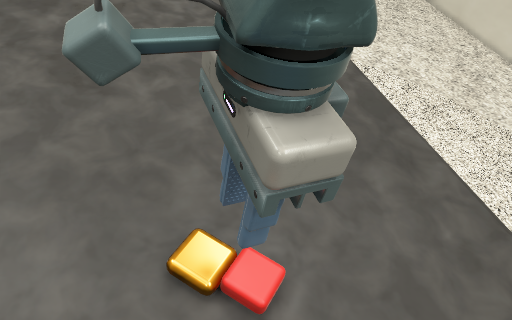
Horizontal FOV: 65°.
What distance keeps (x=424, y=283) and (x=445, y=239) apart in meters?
0.07

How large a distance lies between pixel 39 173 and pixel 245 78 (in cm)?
31.5

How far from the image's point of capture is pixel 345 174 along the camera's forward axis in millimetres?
477

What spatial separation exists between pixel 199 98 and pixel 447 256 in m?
0.35

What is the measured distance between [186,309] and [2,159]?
9.95 inches

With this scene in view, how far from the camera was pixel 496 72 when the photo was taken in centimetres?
238.7

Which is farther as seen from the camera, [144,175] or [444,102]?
[444,102]

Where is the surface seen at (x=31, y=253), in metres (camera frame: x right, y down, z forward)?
(-0.197, 0.082, 0.349)

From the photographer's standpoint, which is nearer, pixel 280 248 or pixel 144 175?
pixel 280 248

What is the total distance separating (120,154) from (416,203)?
34.3 centimetres

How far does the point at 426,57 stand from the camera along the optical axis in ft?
7.81

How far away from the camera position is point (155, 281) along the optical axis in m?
0.35

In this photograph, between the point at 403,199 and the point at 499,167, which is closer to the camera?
the point at 403,199

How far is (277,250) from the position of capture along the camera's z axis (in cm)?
39.0

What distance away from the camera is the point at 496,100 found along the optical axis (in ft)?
7.10

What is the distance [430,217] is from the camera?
1.480 feet

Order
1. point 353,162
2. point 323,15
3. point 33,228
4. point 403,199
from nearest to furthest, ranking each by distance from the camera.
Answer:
1. point 323,15
2. point 33,228
3. point 403,199
4. point 353,162

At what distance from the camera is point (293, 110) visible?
0.636ft

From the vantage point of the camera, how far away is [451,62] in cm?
238.5

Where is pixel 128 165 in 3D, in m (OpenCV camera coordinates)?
(-0.139, 0.006, 0.434)

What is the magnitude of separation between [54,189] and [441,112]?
1981mm

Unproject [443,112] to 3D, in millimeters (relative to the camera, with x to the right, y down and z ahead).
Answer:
(943, -239, 2003)

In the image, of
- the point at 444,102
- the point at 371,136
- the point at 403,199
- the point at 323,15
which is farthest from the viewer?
the point at 444,102
